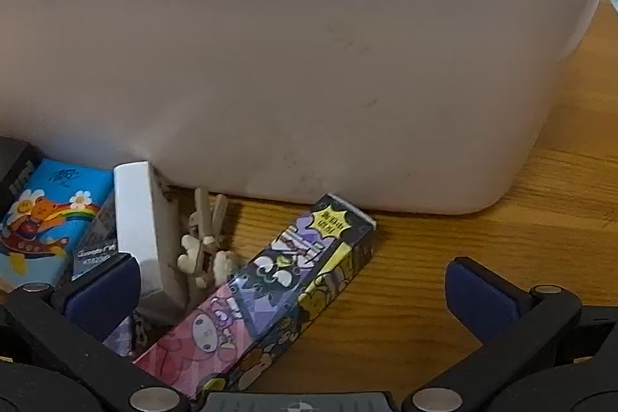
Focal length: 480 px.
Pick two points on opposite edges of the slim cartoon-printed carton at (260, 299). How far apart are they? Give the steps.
Real size ≈ 3.1 cm
Edges: (236, 272), (295, 338)
Size in the image = √((295 − 236)² + (338 − 272)²) = 89 px
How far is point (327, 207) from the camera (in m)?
0.180
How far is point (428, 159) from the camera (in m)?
0.162
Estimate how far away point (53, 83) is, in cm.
16.1
